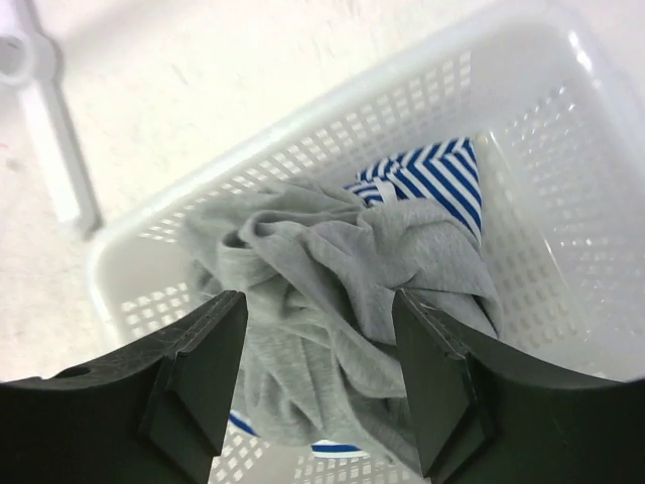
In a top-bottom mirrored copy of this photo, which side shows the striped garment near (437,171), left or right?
right
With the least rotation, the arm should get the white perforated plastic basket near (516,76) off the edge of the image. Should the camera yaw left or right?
left
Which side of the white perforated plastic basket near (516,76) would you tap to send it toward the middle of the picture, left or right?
right
